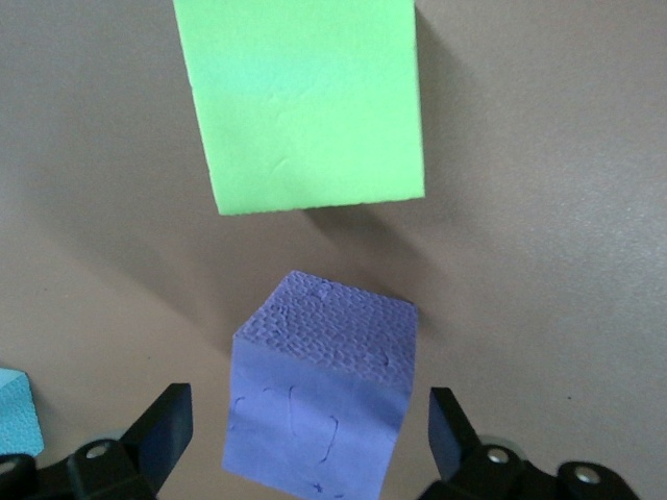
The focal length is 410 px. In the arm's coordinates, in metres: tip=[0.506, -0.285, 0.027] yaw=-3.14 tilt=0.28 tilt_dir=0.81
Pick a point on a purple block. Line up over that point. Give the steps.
Purple block: pixel (324, 401)
Going straight down, the gripper lands at: (311, 407)
Error right in the image ≈ 0.012 m
Error up in the image ≈ 0.023 m
Image right, in the arm's axes = (cos(yaw), sin(yaw)) = (cos(-3.14), sin(-3.14)) = (-1.000, -0.002)
Image up, in the arm's axes = (-sin(yaw), cos(yaw)) = (0.002, -1.000)
Move = error right * image right + error up * image up = 0.012 * (-1.000, -0.002) + 0.023 * (0.002, -1.000) = (-0.012, -0.023) m
New position = tip + move = (0.506, -0.285) + (-0.012, -0.023) = (0.494, -0.308) m
Distance to move = sqrt((-0.012)^2 + (-0.023)^2) = 0.026 m
Lined up before moving (within 0.02 m)? 0.026 >= 0.02, so no
